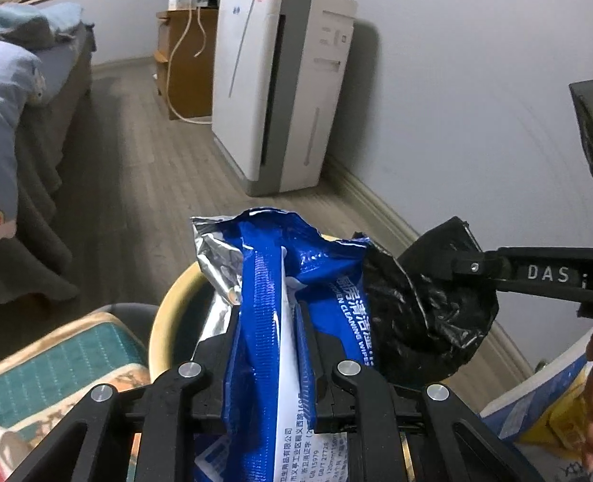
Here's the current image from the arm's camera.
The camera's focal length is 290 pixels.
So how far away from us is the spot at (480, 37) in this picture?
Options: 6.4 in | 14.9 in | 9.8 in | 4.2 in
14.9 in
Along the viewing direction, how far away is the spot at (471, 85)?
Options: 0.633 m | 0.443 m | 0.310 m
0.443 m
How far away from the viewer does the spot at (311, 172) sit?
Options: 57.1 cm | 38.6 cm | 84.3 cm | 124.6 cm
84.3 cm
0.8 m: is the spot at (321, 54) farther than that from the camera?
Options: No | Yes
No
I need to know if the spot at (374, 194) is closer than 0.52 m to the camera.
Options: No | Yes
No
